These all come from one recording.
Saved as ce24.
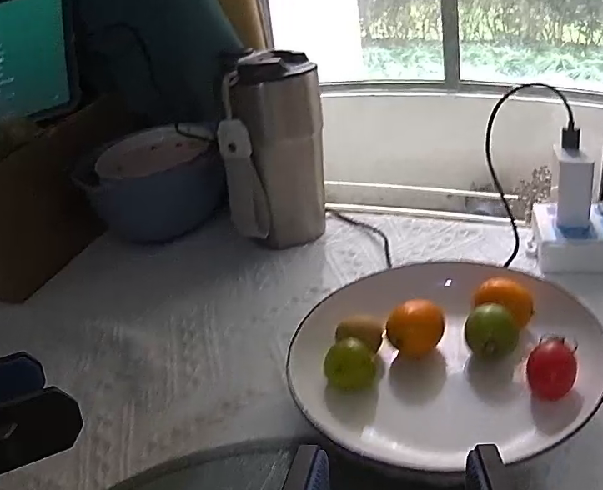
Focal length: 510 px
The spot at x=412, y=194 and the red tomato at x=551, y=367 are 1731 mm apart.
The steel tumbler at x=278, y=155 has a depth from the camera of 407 mm.
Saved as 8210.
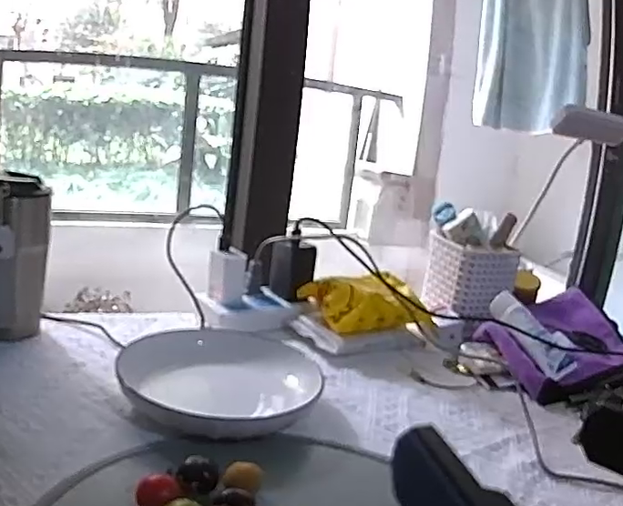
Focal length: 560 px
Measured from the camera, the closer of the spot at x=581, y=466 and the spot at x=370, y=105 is the spot at x=581, y=466.
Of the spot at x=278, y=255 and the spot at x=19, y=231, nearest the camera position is the spot at x=19, y=231.
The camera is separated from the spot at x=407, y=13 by 2266 mm.
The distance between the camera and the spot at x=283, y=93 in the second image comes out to 700 mm.
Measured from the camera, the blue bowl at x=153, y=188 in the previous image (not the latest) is 445 mm away.
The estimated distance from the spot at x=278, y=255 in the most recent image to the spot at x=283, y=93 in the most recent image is 209 mm.
